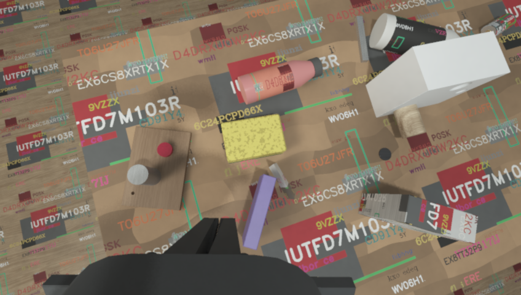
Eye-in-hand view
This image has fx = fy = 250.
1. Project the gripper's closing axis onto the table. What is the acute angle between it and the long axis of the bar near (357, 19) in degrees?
86 deg
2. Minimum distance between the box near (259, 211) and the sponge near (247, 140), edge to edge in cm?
2.8 cm
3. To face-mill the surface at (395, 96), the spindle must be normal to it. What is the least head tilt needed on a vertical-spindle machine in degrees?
90 deg
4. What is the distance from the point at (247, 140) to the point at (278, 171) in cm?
6.3 cm
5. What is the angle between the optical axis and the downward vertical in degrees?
11 deg
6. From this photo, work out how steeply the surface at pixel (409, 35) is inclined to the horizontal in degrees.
32 deg
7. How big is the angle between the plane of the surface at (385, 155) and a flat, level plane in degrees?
0 deg
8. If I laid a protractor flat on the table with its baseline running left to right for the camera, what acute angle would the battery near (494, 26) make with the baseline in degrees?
32 deg
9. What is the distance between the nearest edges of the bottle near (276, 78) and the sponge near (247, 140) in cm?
2.6 cm
